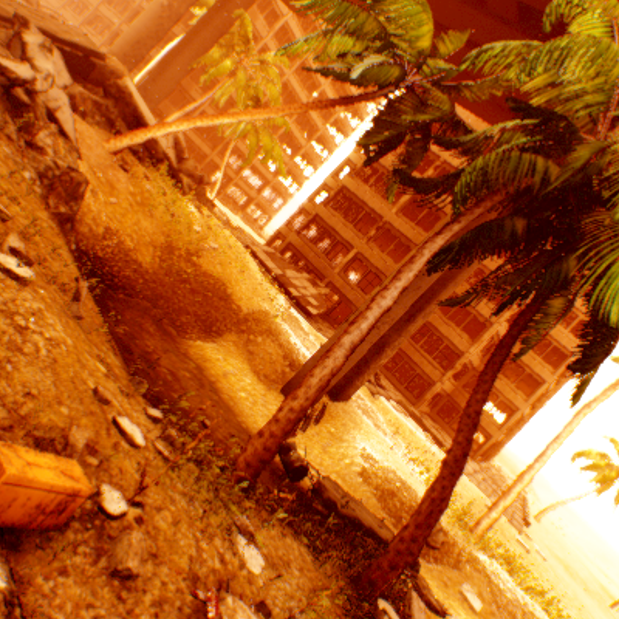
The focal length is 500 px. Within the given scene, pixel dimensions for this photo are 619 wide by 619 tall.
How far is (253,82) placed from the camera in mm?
33746

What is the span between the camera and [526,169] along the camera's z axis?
29.6 ft

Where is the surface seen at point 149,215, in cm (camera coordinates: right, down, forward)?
(-547, -325, 1759)

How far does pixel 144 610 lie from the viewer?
4020 mm

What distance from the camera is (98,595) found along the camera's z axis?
384 centimetres

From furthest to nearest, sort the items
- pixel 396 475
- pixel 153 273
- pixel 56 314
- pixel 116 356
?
1. pixel 396 475
2. pixel 153 273
3. pixel 116 356
4. pixel 56 314

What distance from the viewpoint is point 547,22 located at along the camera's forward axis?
8.87m

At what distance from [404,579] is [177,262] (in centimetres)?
1313

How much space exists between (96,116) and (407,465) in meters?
18.2

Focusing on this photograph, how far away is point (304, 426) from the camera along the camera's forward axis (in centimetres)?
1851

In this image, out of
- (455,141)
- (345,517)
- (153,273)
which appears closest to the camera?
(345,517)

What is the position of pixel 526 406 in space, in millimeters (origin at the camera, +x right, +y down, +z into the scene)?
(17069, 7552, 37558)

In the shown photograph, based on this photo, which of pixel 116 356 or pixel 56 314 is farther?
pixel 116 356

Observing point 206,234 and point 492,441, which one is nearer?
point 206,234

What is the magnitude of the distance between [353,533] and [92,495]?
27.7ft

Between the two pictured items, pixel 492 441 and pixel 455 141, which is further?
pixel 492 441

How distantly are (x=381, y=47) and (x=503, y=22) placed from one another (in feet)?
37.7

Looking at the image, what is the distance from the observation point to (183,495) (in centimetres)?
553

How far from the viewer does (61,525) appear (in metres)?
3.83

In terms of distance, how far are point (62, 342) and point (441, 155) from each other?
111ft

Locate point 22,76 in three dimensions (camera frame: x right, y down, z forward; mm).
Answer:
(-5690, -4660, 10303)

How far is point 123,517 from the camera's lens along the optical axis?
4.54 meters

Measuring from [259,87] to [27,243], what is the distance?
27072 mm
